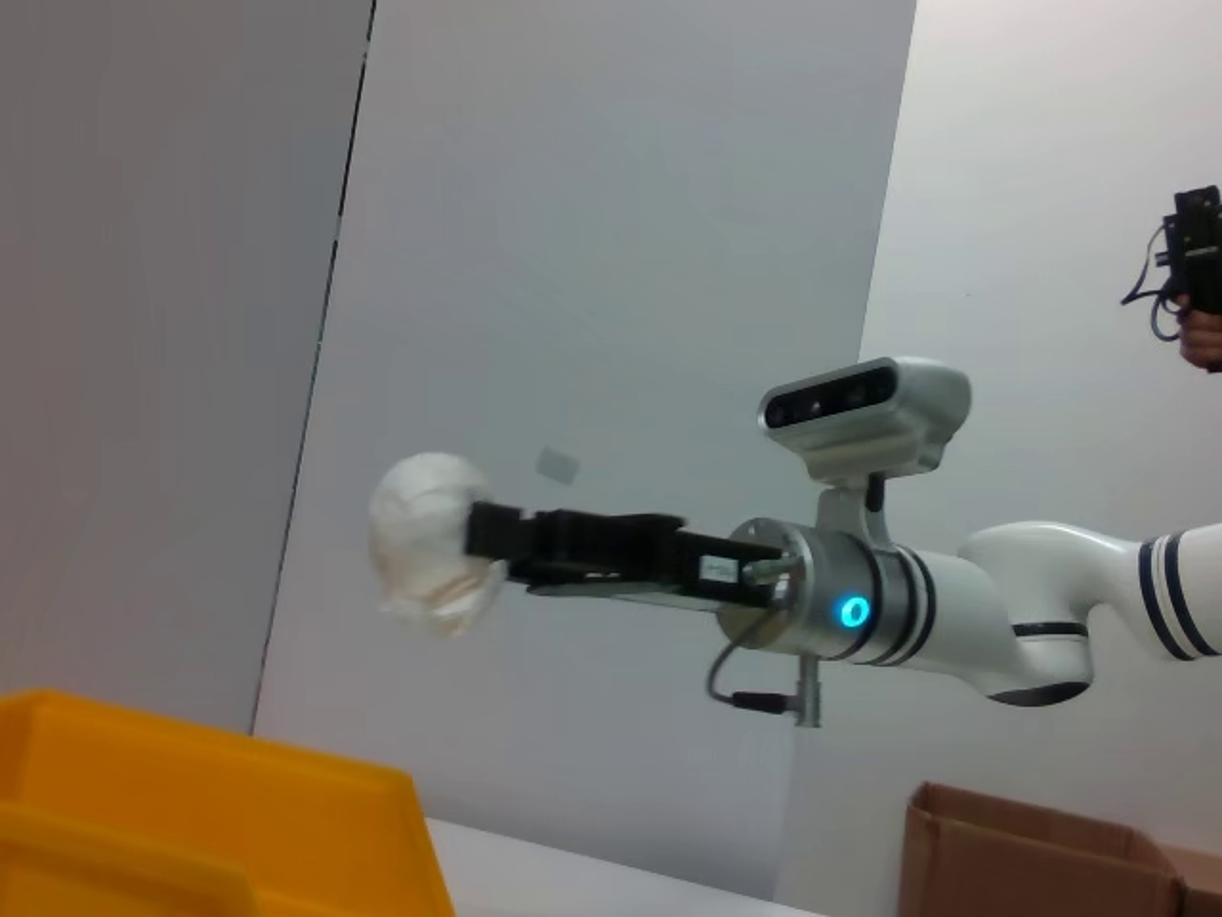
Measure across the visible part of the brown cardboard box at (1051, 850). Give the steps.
Actual size ≈ 49.2 cm
Edges: (905, 850), (1158, 850)
Size in the image = 1158 - 905 = 253 px
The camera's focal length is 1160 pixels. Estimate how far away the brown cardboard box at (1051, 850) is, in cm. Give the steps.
Distance = focal length · actual size / size in the image = 1160 · 49.2 / 253 = 225.6 cm
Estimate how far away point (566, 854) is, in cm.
78.5
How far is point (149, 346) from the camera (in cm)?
68.1
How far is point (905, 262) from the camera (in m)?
2.306
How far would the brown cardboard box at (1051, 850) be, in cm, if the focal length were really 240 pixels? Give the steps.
Distance = focal length · actual size / size in the image = 240 · 49.2 / 253 = 46.7 cm
